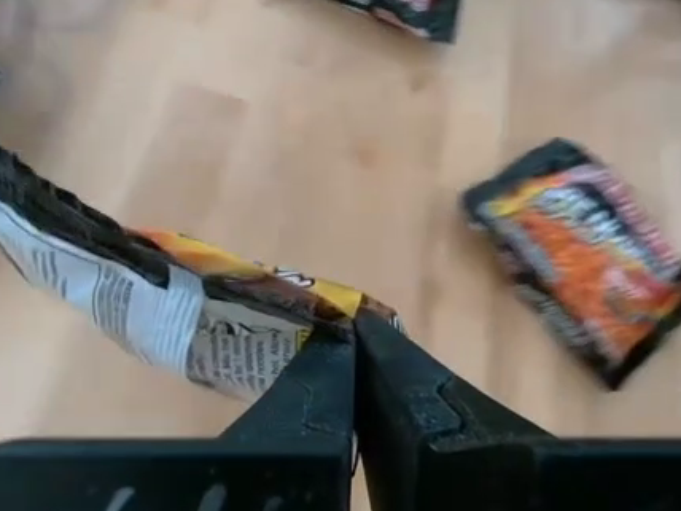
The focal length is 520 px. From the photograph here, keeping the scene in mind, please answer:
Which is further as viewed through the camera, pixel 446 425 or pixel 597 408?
pixel 597 408

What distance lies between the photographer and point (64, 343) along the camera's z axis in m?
0.257

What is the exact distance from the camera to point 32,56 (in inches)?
12.29

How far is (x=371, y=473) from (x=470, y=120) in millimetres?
344

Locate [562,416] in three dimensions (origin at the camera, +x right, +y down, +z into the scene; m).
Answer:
(0.133, 0.096, 0.318)

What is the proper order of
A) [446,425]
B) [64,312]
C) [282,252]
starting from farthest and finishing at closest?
1. [282,252]
2. [64,312]
3. [446,425]

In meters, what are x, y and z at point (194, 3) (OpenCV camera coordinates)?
(-0.106, -0.182, 0.363)

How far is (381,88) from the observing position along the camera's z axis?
379 millimetres

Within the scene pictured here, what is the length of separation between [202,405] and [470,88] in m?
0.302

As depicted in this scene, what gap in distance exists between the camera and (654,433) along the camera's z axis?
0.330 m

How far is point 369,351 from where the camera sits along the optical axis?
0.084 m

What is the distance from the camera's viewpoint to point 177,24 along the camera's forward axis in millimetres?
352

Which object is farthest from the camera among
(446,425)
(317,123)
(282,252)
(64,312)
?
(317,123)

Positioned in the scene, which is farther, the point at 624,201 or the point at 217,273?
the point at 624,201

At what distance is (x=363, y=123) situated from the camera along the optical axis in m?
0.362

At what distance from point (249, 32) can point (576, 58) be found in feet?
0.921

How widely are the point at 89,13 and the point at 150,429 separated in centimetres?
27.5

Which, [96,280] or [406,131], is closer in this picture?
[96,280]

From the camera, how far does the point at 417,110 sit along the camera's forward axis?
1.245ft

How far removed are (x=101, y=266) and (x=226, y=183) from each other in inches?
8.30

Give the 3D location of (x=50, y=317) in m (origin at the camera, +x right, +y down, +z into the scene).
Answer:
(-0.152, 0.032, 0.259)

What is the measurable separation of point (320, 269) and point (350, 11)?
219mm

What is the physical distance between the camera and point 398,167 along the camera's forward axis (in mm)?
355
